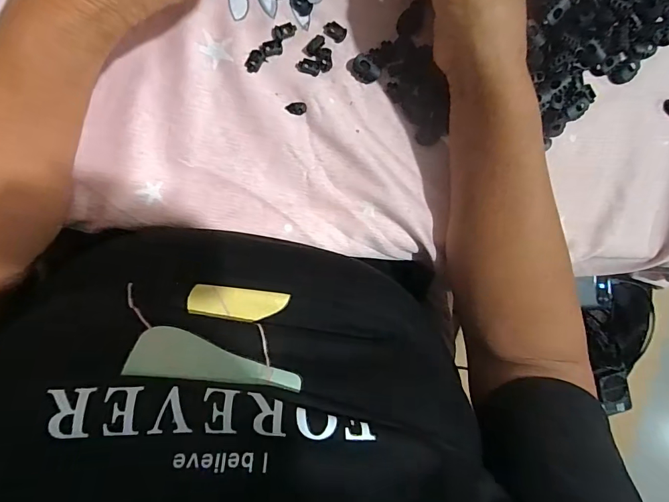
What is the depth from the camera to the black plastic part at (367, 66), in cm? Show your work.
Edges: (355, 57), (375, 81)
Physical span across the view ≈ 2.4 cm
Span in pixels = √((375 - 355)² + (81 - 57)²) = 31 px
Focal length ≈ 410 px
Depth = focal length · physical span / span in pixels = 410 · 2.4 / 31 = 31.7 cm
